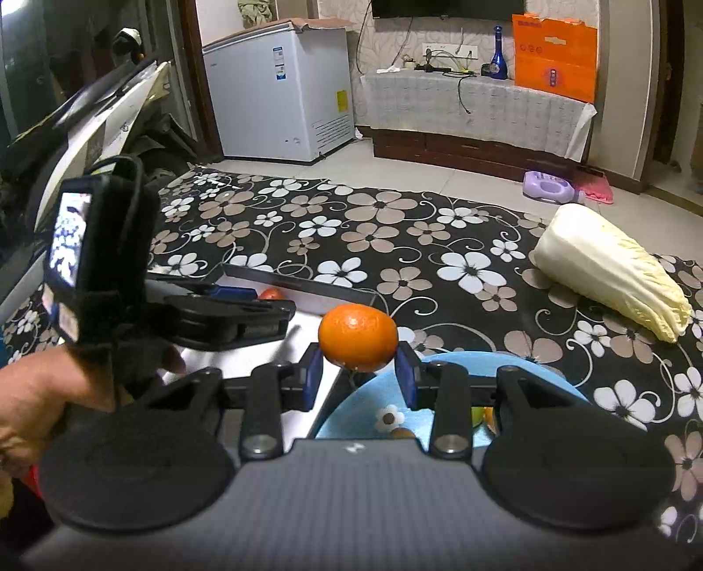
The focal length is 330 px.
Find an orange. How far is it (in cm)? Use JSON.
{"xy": [357, 336], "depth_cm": 13.4}
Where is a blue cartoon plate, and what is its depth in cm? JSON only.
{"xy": [374, 411], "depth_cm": 21.0}
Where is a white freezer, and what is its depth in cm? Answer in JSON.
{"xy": [279, 84], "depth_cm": 158.1}
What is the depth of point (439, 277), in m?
0.338
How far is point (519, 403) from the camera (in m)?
0.067
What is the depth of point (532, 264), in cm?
34.4
